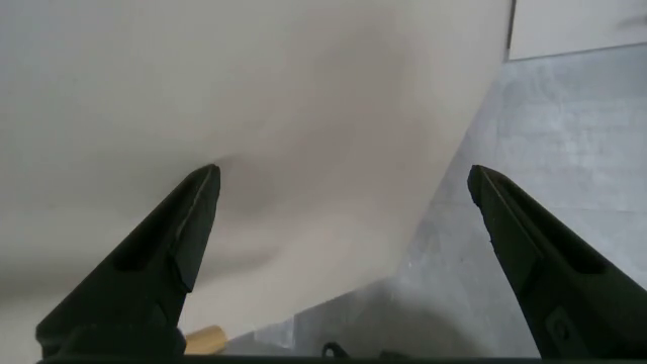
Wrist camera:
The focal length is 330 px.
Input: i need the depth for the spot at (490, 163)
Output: Roughly 632 millimetres.
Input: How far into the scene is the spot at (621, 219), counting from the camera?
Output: Roughly 531 millimetres.
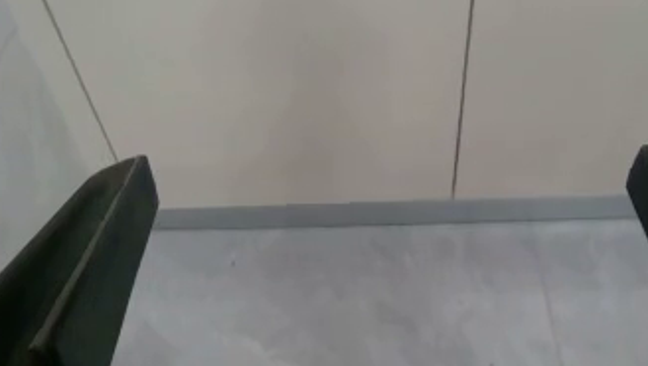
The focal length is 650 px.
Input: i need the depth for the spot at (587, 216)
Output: Roughly 882 millimetres.
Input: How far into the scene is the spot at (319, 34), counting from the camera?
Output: Roughly 623 millimetres.
